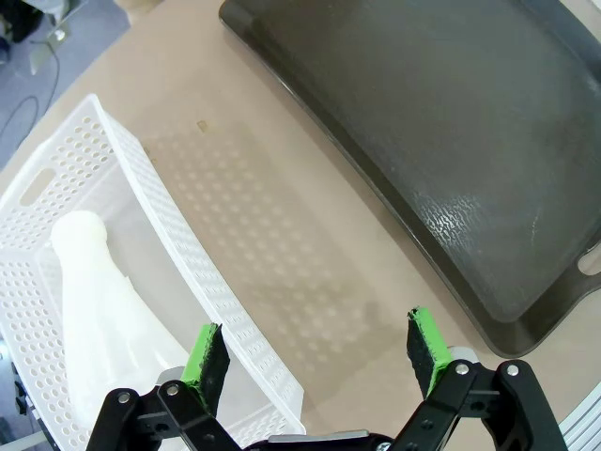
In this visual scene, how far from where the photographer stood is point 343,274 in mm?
248

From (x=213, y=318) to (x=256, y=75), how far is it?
0.208m

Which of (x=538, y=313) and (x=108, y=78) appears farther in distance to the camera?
(x=108, y=78)

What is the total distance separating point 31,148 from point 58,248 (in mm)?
204

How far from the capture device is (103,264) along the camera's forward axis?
0.774 ft

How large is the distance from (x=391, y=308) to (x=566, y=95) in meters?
0.258

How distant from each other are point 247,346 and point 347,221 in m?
0.117

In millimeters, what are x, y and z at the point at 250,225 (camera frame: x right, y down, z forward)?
(-39, -4, 264)

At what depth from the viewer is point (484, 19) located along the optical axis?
24.9 centimetres

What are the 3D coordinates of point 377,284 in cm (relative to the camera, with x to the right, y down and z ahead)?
(5.7, 4.0, 24.4)

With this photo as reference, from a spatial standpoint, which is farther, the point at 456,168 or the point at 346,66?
the point at 346,66

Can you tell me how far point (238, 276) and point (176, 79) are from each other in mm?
199

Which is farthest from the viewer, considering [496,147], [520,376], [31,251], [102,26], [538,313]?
[102,26]

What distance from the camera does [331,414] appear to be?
23.7 centimetres

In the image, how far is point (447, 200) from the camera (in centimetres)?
23.9

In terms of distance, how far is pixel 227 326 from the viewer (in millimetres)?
189

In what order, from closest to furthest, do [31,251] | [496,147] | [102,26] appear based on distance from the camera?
1. [496,147]
2. [31,251]
3. [102,26]

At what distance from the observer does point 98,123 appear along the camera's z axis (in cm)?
23.9

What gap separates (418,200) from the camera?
0.242m

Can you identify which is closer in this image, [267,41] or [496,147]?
[496,147]

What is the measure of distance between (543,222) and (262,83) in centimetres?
26.3

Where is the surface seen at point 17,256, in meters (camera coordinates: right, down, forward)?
(-0.303, 0.028, 0.273)

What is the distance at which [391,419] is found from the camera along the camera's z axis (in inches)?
9.03
